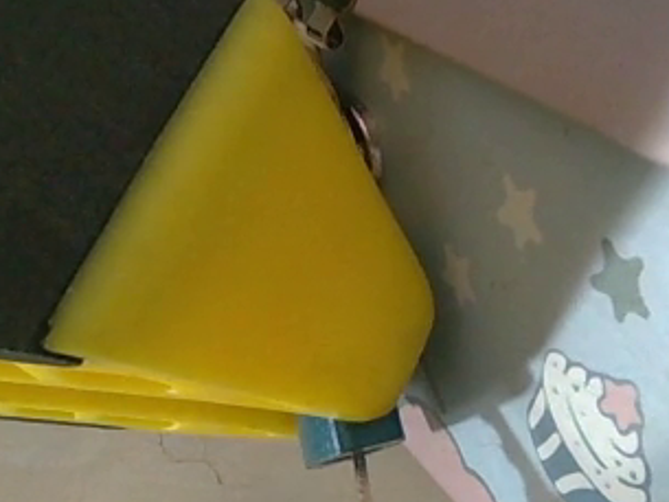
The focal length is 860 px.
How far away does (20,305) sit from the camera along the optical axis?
6.5 centimetres

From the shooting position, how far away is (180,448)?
0.239 meters

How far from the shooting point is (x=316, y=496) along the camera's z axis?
8.04 inches

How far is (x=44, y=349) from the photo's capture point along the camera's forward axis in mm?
67
